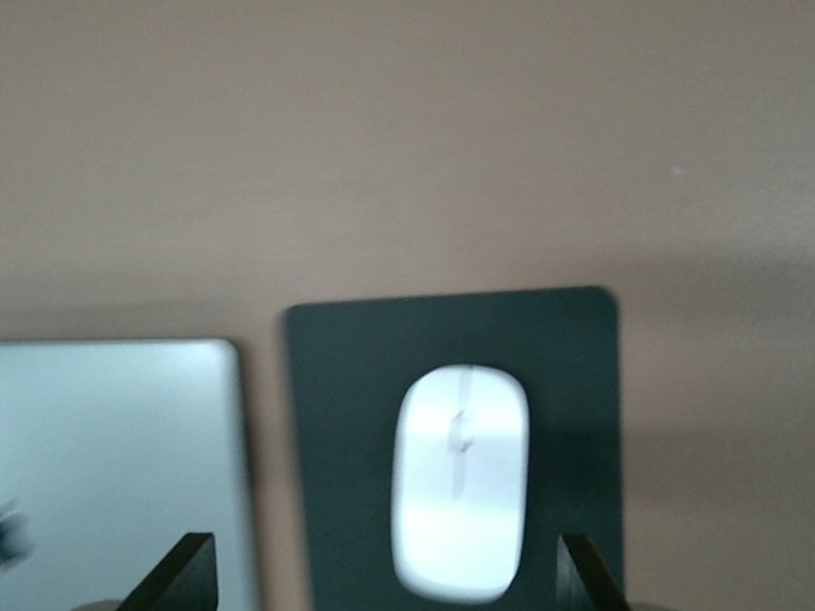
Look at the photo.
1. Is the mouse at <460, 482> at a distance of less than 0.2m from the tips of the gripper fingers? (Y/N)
Y.
